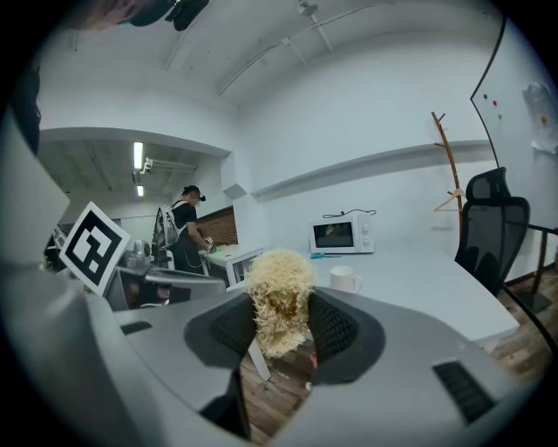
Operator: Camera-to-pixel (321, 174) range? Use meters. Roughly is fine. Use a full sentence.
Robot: Pixel (321, 174) sits 1.3 metres from the camera.
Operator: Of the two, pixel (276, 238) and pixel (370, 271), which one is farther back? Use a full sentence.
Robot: Out of pixel (276, 238) and pixel (370, 271), the one further from the camera is pixel (276, 238).
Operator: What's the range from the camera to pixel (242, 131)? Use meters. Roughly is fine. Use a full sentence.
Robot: The range from the camera to pixel (242, 131) is 1.8 metres.
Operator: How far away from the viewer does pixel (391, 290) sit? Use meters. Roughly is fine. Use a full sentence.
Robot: Pixel (391, 290) lies at roughly 0.3 metres from the camera.
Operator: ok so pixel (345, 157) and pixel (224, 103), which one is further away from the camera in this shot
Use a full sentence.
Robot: Measured from the camera, the farther of pixel (345, 157) and pixel (224, 103) is pixel (224, 103).
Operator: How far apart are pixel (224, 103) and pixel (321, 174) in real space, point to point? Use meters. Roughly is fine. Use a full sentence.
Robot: In the real scene, pixel (224, 103) and pixel (321, 174) are separated by 2.0 metres, point to point.
